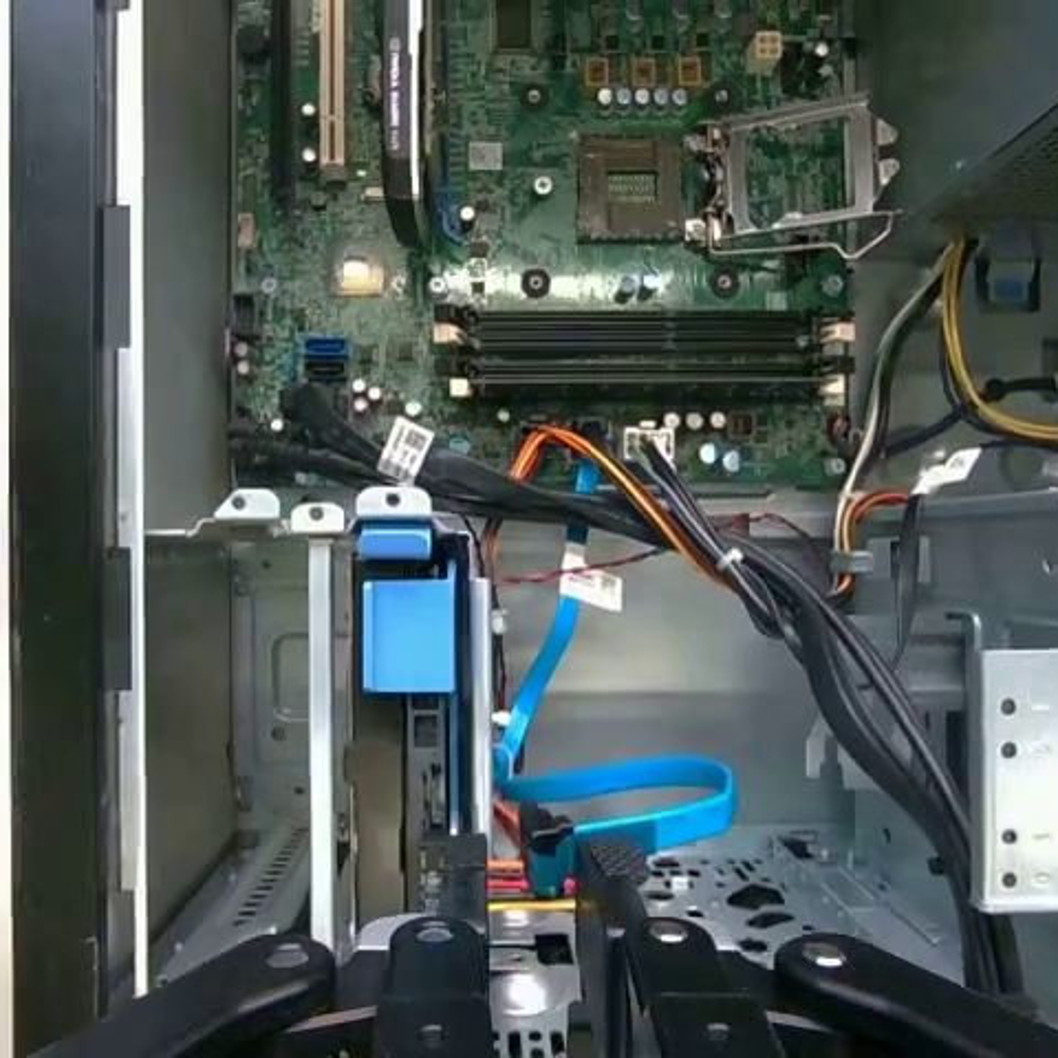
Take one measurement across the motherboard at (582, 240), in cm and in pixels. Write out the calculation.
Physical span ≈ 23.9 cm
Edges: (234, 234), (849, 246)
Apparent span = √((849 − 234)² + (246 − 234)²) = 615 px
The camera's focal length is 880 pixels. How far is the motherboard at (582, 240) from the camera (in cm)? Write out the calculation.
Distance = focal length × physical span ÷ apparent span = 880 × 23.9 ÷ 615 = 34.2 cm
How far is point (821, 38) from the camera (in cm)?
34.5
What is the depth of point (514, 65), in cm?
34.7
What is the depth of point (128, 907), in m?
0.19
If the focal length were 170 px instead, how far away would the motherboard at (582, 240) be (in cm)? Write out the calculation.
Distance = focal length × physical span ÷ apparent span = 170 × 23.9 ÷ 615 = 6.6 cm
